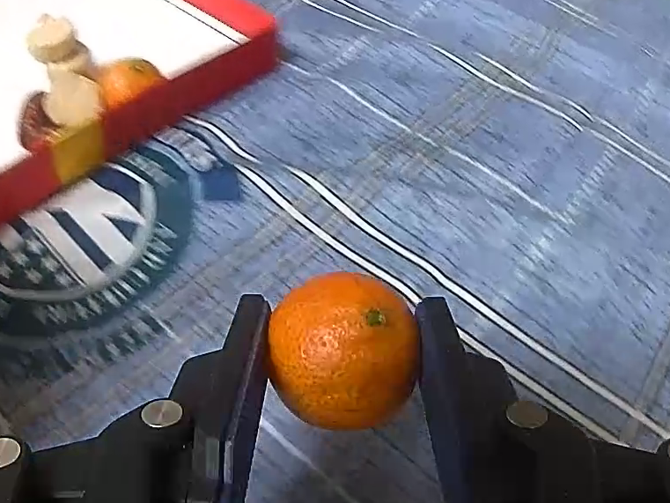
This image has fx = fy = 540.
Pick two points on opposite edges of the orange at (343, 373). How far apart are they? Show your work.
Actual size ~ 3.2 cm
Edges: (343, 272), (343, 431)
Size in pixels = 431 - 272 = 159 px
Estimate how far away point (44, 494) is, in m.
0.06
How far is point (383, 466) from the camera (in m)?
0.15
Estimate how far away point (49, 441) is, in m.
0.14
